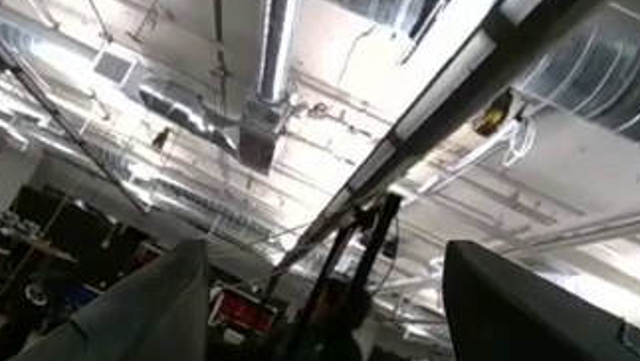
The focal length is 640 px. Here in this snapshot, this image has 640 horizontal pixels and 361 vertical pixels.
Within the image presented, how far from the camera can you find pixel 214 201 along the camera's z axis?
5.674m

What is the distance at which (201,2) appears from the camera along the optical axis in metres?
4.022

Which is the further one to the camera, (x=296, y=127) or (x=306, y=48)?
(x=296, y=127)

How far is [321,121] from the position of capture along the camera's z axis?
4633 millimetres

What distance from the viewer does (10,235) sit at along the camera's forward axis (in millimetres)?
5255

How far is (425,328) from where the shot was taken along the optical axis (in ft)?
18.311

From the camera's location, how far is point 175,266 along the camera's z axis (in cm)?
9.1

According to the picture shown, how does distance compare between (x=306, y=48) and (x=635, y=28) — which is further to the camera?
(x=306, y=48)

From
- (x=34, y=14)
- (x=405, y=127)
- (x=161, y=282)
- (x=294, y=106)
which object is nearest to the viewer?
(x=161, y=282)

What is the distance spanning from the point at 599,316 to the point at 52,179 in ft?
19.498

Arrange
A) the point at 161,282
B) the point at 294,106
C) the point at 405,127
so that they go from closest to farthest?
the point at 161,282 → the point at 405,127 → the point at 294,106

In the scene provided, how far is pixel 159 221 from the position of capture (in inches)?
220.39

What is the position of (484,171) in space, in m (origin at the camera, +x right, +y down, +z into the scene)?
(1.099, -0.063, 4.420)

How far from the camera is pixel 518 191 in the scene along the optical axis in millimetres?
4387

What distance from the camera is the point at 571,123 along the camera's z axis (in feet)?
11.184

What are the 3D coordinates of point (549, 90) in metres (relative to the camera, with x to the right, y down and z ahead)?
(0.871, -0.346, 2.503)

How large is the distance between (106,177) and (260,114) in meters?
1.763

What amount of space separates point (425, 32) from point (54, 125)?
4.079 meters

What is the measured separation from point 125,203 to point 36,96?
4.003 feet

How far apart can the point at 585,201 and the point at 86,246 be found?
386.5 centimetres

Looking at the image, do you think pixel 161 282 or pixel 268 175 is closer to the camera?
pixel 161 282

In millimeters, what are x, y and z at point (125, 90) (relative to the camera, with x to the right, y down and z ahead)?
(-1622, -752, 5233)

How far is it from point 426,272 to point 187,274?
5.616 metres
